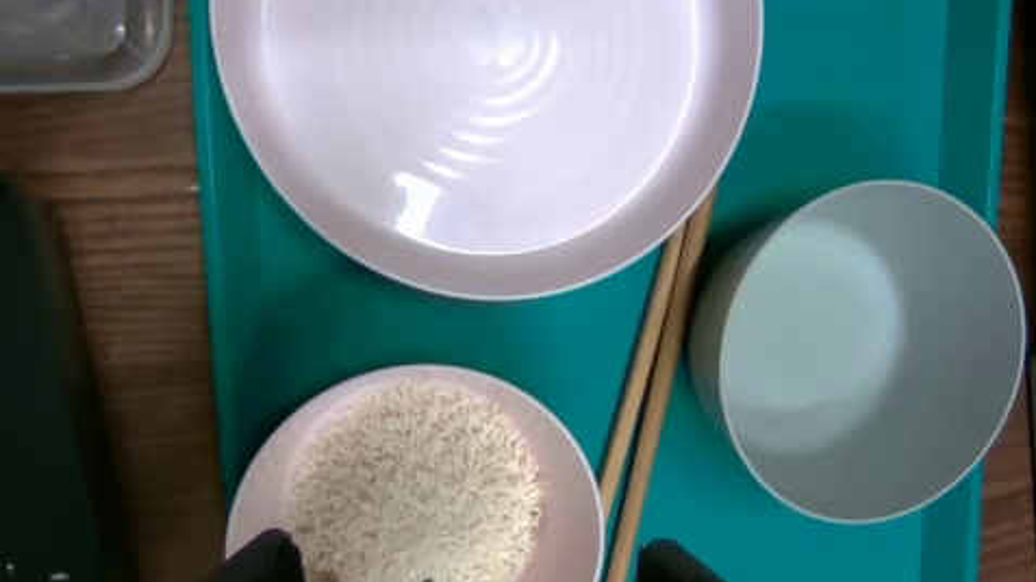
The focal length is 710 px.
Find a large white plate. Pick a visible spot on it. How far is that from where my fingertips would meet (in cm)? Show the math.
Where the fingertips would meet: pixel (464, 568), depth ≈ 9.5 cm
Large white plate: pixel (491, 77), depth ≈ 25.0 cm
Forward = object depth - fingertip depth = 25.0 - 9.5 = 15.5 cm
Right of the fingertips ≈ 0.8 cm
Down from the fingertips ≈ -12.0 cm
Total distance = √(forward² + right² + down²) = √(15.5² + 0.8² + (-12.0)²) = 19.6 cm
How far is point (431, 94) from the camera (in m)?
0.247
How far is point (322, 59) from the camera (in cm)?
23.8
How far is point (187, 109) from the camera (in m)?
0.241
